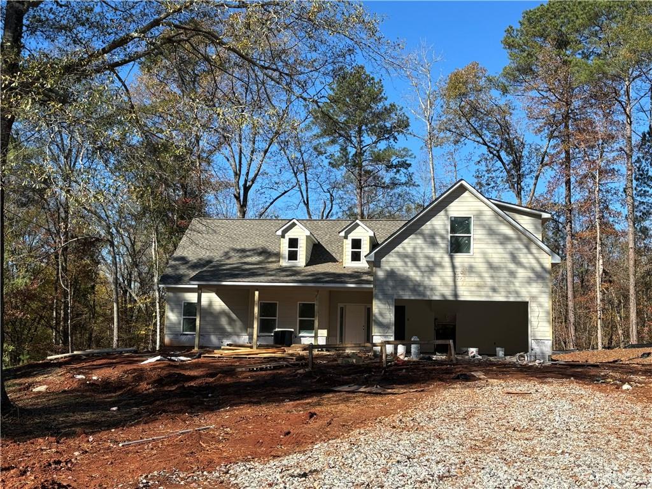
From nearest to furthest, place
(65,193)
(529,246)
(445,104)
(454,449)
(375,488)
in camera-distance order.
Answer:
(375,488) < (454,449) < (65,193) < (529,246) < (445,104)

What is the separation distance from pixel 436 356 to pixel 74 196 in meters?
12.7

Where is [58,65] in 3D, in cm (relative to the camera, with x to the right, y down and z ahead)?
(-397, -265, 852)

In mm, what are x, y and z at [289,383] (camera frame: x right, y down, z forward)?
(-808, 3070, 12664)

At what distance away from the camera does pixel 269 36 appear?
31.4ft

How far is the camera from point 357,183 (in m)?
35.7

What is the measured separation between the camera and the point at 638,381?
41.4 ft

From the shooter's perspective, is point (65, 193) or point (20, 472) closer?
point (20, 472)

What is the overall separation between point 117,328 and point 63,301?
477 cm

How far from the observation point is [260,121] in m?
8.80

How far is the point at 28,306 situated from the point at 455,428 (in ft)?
84.5

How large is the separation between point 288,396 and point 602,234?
22.6 meters

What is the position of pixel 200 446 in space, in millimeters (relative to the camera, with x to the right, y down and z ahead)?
(-1635, 2642, 7500)

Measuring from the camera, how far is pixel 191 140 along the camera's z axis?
930cm

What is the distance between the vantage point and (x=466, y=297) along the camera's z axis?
1869 centimetres

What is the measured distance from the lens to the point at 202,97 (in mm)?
9344

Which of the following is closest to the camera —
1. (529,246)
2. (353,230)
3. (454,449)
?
(454,449)

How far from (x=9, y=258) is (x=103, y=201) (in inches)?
411

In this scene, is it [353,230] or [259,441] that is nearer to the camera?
[259,441]

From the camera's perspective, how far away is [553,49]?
93.6 feet

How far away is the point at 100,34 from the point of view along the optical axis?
9.66 metres

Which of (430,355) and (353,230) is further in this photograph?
(353,230)

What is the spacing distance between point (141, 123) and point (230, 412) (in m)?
4.98
